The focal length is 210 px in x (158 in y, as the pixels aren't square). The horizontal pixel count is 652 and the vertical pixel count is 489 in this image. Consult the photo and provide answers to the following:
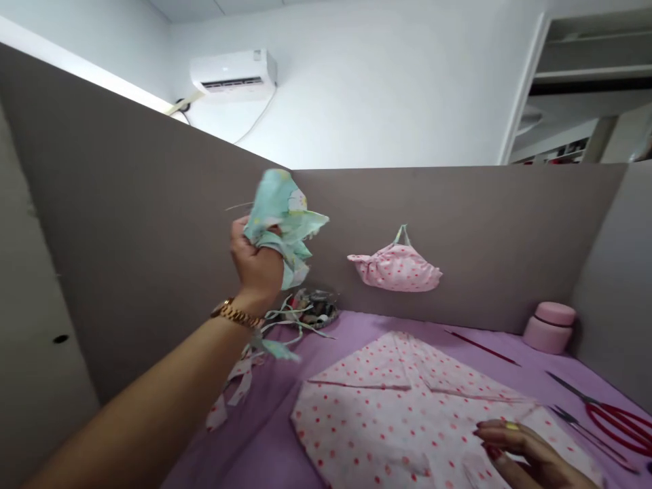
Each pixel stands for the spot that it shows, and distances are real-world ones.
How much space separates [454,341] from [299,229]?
63.4 cm

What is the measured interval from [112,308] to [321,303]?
60.8 cm

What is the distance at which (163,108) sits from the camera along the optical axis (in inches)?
79.48

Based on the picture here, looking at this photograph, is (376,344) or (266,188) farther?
(376,344)

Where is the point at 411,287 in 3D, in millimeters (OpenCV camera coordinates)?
(223, 150, 551)

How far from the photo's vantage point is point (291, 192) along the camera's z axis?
251mm

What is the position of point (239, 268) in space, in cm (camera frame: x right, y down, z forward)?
(-9.7, 3.6, 23.7)

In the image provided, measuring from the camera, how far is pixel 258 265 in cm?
22.8

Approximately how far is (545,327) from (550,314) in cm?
4.9

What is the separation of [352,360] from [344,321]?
0.581 feet

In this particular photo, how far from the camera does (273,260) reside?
23.8 cm

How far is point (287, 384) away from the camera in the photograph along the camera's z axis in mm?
416

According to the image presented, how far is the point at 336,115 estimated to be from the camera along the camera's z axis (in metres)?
1.996

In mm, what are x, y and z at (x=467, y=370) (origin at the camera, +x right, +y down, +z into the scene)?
(320, 380, 476)

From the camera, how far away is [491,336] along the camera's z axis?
2.028 ft

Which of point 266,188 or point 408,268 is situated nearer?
point 266,188

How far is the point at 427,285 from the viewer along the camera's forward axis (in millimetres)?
549

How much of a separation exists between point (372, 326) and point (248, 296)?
0.532 m

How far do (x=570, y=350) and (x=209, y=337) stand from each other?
86.8cm

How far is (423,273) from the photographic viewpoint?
538 mm
